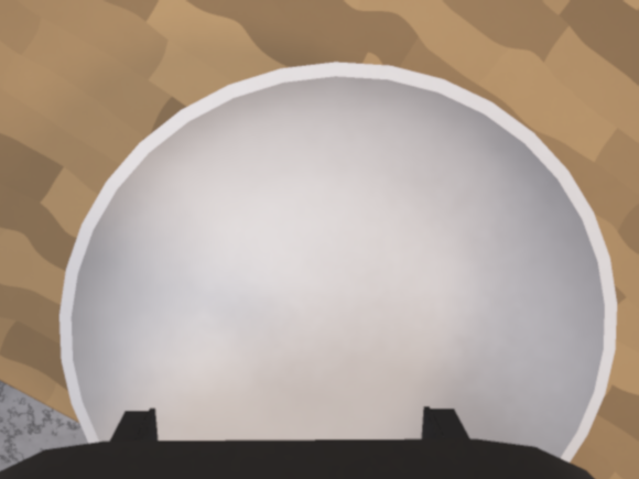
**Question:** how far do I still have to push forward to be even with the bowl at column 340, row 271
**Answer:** 4.6 cm forward.

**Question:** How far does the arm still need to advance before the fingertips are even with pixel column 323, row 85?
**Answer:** 2.3 cm in the pointing direction.

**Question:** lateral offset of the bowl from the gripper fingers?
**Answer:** Roughly 1.6 cm right.

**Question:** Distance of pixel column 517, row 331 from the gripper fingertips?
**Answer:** My estimate: 7.7 cm.

